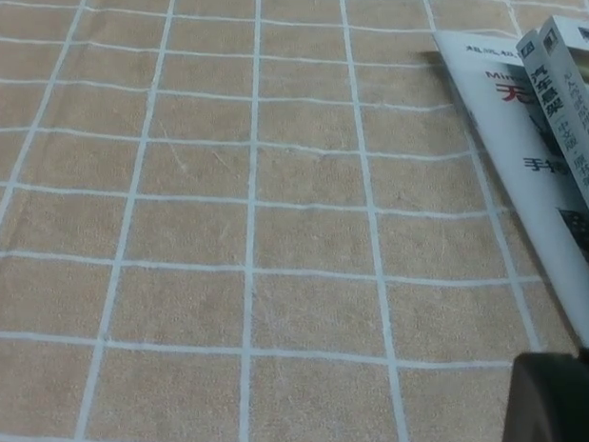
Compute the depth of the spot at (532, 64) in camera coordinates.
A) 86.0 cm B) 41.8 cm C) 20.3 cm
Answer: B
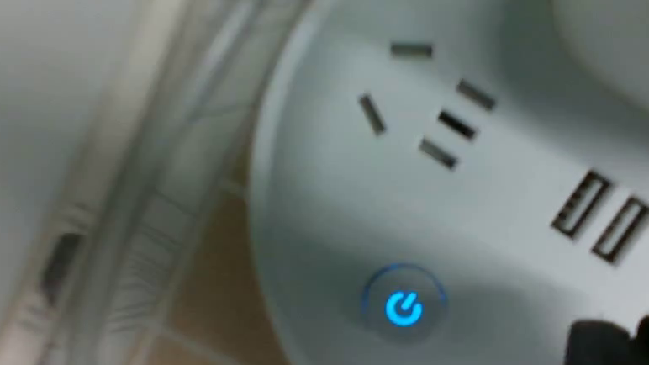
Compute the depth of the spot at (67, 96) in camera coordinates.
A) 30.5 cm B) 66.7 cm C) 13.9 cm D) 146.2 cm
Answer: C
